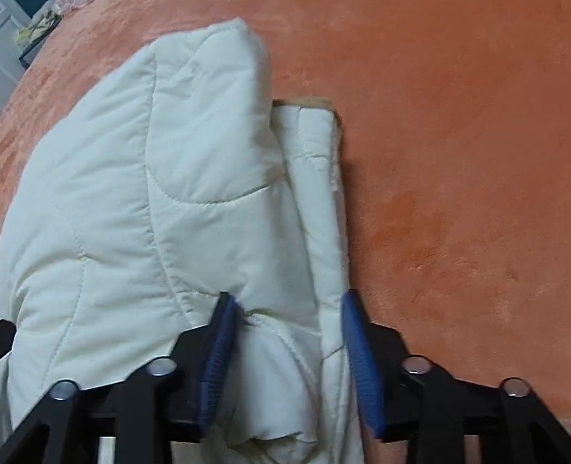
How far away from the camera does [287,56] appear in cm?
28.1

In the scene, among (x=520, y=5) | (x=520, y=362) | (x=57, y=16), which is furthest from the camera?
(x=57, y=16)

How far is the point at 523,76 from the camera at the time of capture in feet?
0.609

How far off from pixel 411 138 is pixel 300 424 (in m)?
0.172

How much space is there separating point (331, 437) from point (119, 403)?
80mm

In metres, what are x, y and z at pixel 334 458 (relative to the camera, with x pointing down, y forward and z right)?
(0.085, 0.107, 0.018)

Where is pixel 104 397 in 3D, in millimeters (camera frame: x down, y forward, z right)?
(44, 73, -47)

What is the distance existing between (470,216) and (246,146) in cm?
12.1

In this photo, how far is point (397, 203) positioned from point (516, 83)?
0.135 m

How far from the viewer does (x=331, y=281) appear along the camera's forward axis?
13.2cm

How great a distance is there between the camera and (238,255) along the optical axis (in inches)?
4.85

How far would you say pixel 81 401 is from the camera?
6.5cm

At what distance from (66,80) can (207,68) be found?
0.598 meters

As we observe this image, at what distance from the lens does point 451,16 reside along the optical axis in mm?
238

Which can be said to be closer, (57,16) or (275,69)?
(275,69)

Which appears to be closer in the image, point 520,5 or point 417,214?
point 417,214

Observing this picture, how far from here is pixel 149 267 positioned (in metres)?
0.127

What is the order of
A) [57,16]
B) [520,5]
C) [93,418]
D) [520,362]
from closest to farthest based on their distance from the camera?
1. [93,418]
2. [520,362]
3. [520,5]
4. [57,16]

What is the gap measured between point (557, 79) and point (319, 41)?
209 millimetres

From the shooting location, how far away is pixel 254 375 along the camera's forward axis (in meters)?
0.106

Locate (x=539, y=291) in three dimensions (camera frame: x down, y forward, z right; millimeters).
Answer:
(31, 132, 125)

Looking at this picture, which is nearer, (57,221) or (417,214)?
(57,221)

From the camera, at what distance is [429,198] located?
0.579 feet
